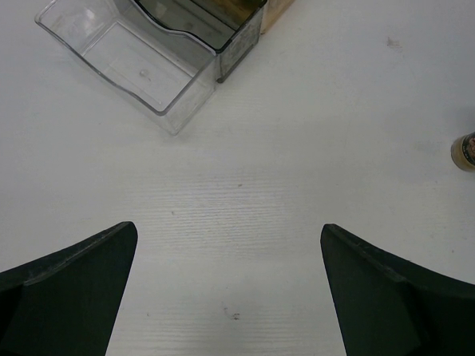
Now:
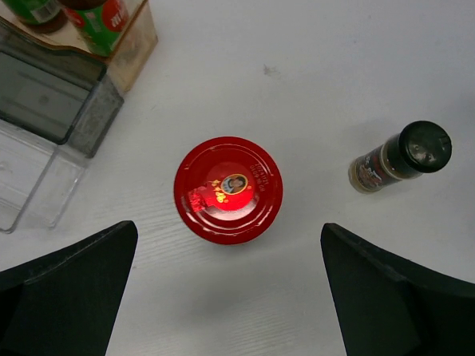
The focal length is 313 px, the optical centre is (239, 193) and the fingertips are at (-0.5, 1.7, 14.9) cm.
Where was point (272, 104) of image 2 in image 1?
[389, 74]
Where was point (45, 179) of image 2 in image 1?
[195, 83]
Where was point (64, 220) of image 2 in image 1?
[186, 130]
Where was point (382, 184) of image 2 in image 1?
out of view
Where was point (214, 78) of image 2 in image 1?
[341, 40]
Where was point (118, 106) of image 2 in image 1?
[254, 43]
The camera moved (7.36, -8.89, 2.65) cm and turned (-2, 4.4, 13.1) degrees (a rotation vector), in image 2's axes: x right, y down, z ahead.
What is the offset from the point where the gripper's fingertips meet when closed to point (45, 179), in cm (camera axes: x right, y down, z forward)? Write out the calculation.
Same point in image 1: (195, 83)
Lens distortion: small
Without the rotation = (195, 83) rotated by (2, -4.4, -13.1) degrees = (144, 85)
Shift in x = 144 - 45 = 99 px
Pixels from centre = 144 - 239 = -95 px
Depth = (focal length × move right - pixels from centre × move ahead) / shift = (313 × 7.36 - (-95) × 2.65) / 99 = (2303.68 - (-251.75)) / 99 = 2555.43 / 99 = 25.8 cm
Right of the camera ≈ -16.2 cm
Down from the camera ≈ -1.2 cm
From the fingertips = (right, down, depth) - fingertips = (-16.2, -1.2, 25.8) - (-0.5, 1.7, 14.9) = (-15.7, -2.9, 10.9) cm
Between the fingers? no
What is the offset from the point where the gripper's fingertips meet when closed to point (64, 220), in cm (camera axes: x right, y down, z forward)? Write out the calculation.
Same point in image 1: (186, 130)
Lens distortion: small
Without the rotation = (186, 130) rotated by (2, -4.4, -13.1) degrees = (146, 134)
Shift in y = 134 - 220 = -86 px
Pixels from centre = 134 - 193 = -59 px
Depth = (focal length × move down - pixels from centre × move ahead) / shift = (313 × (-8.89) - (-59) × 2.65) / (-86) = (-2782.57 - (-156.35)) / (-86) = -2626.22 / (-86) = 30.5 cm
Right of the camera ≈ -17.3 cm
Down from the camera ≈ 2.7 cm
From the fingertips = (right, down, depth) - fingertips = (-17.3, 2.7, 30.5) - (-0.5, 1.7, 14.9) = (-16.8, 1.0, 15.6) cm
Between the fingers? no
